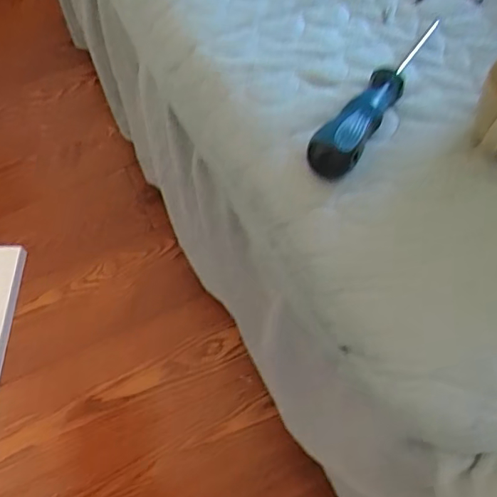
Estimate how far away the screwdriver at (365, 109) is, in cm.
38.5
